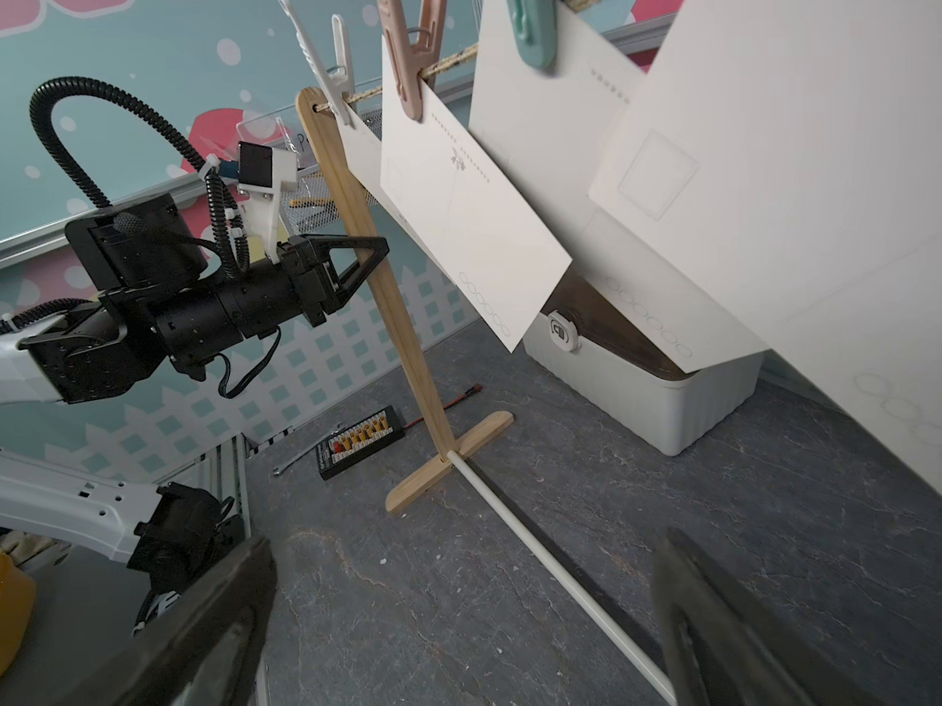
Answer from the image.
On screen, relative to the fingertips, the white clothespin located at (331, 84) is higher.
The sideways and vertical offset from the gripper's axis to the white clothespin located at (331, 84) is 85 millimeters to the left and 113 millimeters up.
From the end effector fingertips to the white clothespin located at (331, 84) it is 276 millimeters.
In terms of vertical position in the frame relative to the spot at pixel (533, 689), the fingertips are further up.
